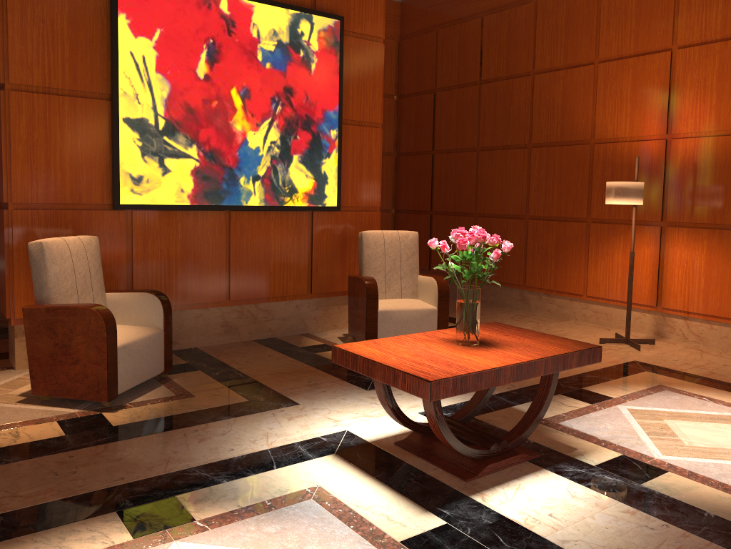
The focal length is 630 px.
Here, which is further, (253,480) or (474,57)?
(474,57)

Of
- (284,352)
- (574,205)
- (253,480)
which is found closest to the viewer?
(253,480)

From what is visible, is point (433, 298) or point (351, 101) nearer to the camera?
point (433, 298)

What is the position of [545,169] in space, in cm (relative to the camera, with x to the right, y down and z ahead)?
(197, -87, 693)

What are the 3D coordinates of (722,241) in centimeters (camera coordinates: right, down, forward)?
(308, -6, 545)

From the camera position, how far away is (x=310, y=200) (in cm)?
562

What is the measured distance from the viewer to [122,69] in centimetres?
460

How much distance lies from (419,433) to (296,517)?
974 millimetres

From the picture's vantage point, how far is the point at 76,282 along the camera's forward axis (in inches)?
157

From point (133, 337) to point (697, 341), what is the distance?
479 centimetres

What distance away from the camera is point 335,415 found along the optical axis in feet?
12.0

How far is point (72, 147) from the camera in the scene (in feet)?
14.8

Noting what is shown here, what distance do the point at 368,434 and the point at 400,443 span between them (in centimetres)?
22

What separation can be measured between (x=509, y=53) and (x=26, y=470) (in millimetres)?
6352

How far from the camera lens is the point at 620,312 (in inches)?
248

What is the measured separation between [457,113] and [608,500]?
5.98 m

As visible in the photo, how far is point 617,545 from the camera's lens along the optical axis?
2.33 metres

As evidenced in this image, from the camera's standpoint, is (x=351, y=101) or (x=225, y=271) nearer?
(x=225, y=271)

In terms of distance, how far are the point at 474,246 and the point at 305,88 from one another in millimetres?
2937

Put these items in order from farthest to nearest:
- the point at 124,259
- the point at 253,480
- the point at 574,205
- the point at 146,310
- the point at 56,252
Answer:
the point at 574,205, the point at 124,259, the point at 146,310, the point at 56,252, the point at 253,480

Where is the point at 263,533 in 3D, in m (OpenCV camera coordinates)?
(-0.38, 1.06, 2.37)

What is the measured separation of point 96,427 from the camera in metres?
3.39

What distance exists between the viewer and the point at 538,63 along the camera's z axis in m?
6.96
